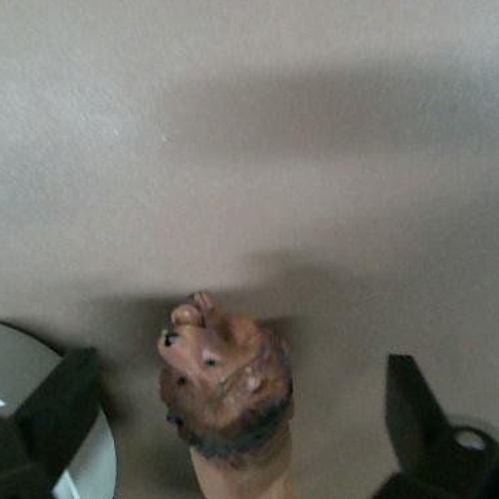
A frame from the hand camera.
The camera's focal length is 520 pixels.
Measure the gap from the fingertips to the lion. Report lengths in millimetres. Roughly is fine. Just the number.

47

